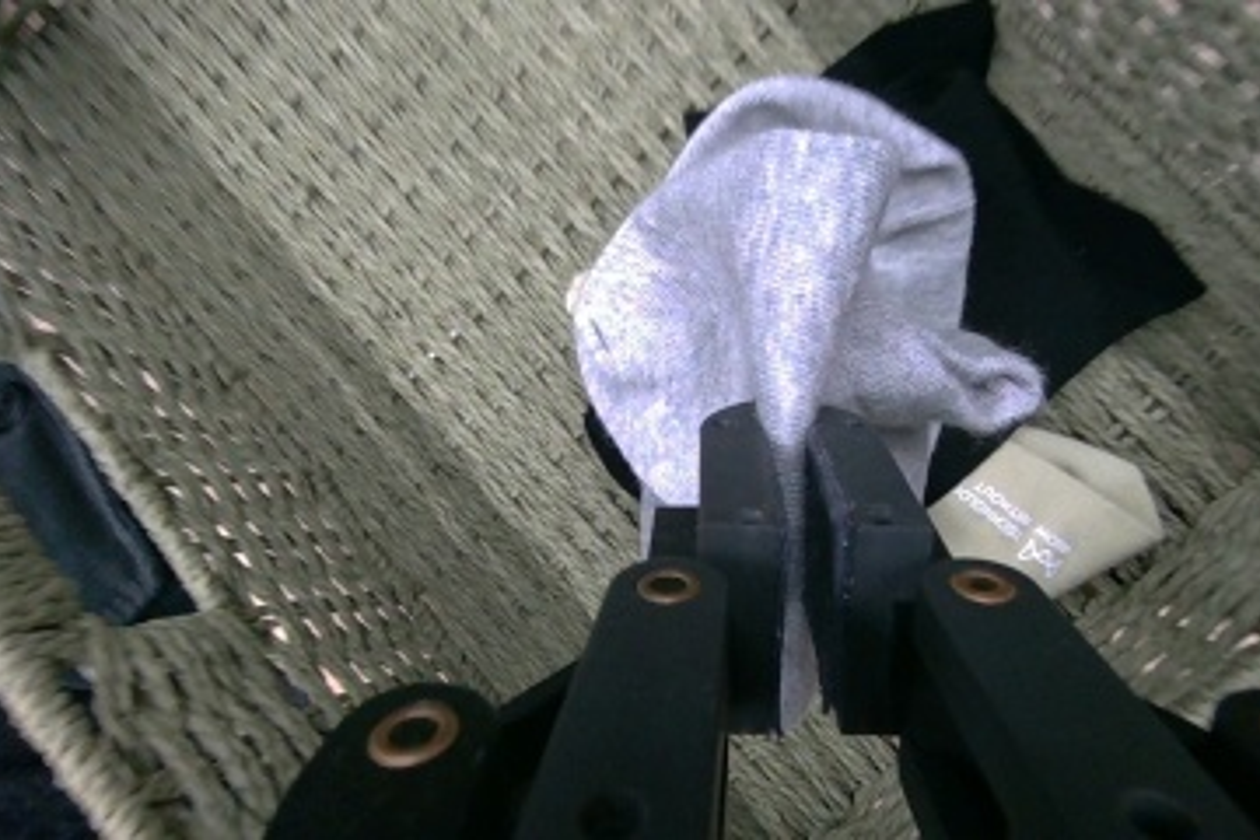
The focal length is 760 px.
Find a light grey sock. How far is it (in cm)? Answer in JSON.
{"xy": [771, 288], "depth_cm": 9.9}
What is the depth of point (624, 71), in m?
0.24
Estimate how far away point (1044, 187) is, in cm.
20.1
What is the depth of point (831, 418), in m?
0.10
